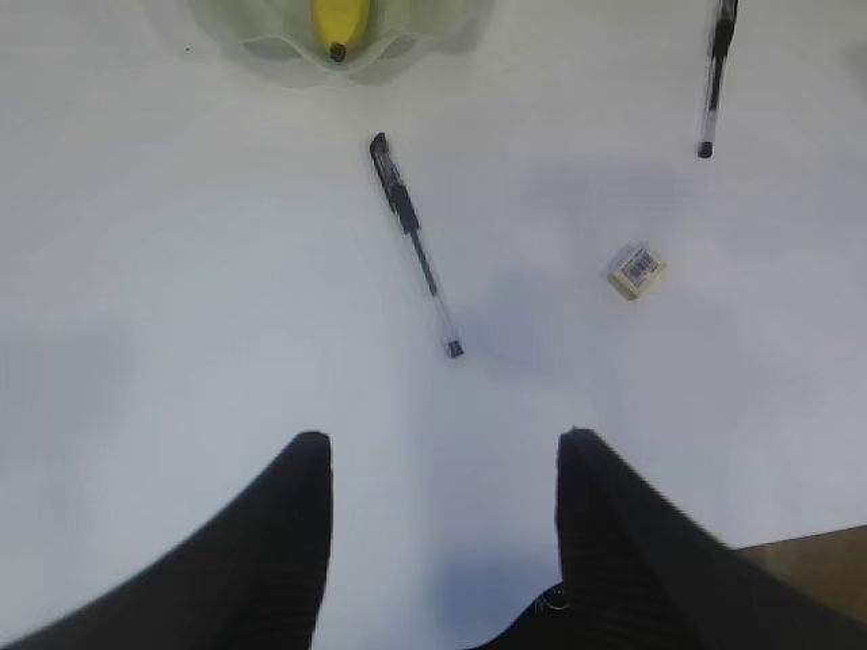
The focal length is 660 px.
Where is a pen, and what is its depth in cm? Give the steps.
Pixel: (413, 237)
Opposite edges: (373, 136), (460, 355)
Size in pixels = √((460 − 373)² + (355 − 136)²) = 236 px
Real size ≈ 15.1 cm
Distance from the camera = focal length × real size / size in pixels = 660 × 15.1 / 236 = 42.2 cm
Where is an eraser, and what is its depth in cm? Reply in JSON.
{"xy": [637, 270], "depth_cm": 42.5}
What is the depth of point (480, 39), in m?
0.466
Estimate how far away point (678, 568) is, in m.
0.076
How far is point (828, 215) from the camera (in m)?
0.470
